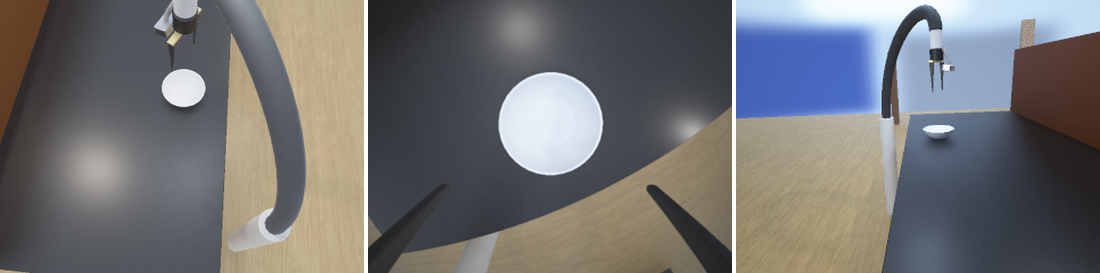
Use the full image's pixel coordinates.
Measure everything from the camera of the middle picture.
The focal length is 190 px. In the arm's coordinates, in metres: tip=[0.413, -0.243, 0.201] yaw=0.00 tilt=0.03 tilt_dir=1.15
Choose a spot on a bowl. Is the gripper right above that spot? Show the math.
Bowl: pixel (550, 123)
Where the gripper would land: (546, 123)
Gap right in the picture ~ 0.005 m
Gap up in the picture ~ 0.000 m
Picture right, in the arm's axes = (cos(yaw), sin(yaw)) = (cos(0.00), sin(0.00)) = (1.000, 0.000)
Picture up, in the arm's axes = (-sin(yaw), cos(yaw)) = (0.000, 1.000)
Move = gap right * picture right + gap up * picture up = 0.005 * (1.000, 0.000) + 0.000 * (0.000, 1.000) = (0.005, 0.000) m
New position = tip + move = (0.413, -0.243) + (0.005, 0.000) = (0.418, -0.243) m
Distance to move = sqrt(0.005**2 + 0.000**2) = 0.005 m
Lined up (within 0.02 m)? 0.005 < 0.02, so yes
